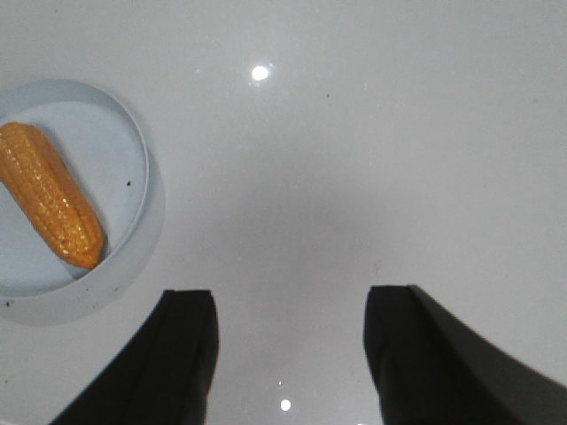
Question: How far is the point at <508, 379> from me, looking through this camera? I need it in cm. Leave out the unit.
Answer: 7.3

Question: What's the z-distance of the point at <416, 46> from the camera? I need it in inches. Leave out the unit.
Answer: 14.7

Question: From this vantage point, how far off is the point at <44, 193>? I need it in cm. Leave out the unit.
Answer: 32.2

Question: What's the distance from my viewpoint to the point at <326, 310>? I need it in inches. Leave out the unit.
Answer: 12.9

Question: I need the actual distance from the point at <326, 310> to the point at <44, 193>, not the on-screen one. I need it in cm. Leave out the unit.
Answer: 22.5

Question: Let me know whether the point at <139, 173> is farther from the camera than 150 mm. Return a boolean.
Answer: True

